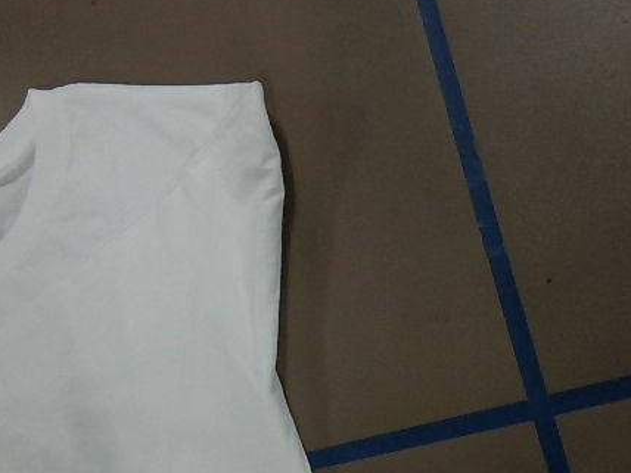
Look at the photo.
**Question:** Tell me the distance from the viewpoint to the point at (199, 103). I need it in metres.
**Answer:** Around 0.430 meters.

**Question:** Could you figure out which of the point at (566, 293) and the point at (255, 274) is farther away?
**Answer:** The point at (255, 274).

**Question:** Give the depth of the point at (472, 127) relative to the camera. I need it in metres.
**Answer:** Around 0.350 meters.

**Question:** Give the depth of the point at (25, 13) relative to the camera. I need it in metres.
**Answer:** Around 0.507 meters.

**Question:** Is the point at (42, 296) or is the point at (457, 342) the farther one from the camera?
**Answer:** The point at (42, 296).

